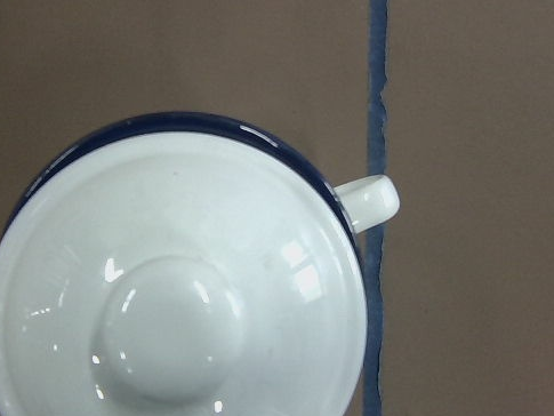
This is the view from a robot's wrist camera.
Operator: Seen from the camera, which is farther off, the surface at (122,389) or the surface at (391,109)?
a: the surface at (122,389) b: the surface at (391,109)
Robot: b: the surface at (391,109)
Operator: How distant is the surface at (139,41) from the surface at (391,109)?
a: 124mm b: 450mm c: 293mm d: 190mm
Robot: a: 124mm
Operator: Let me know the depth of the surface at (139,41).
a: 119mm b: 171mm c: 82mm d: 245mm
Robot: d: 245mm
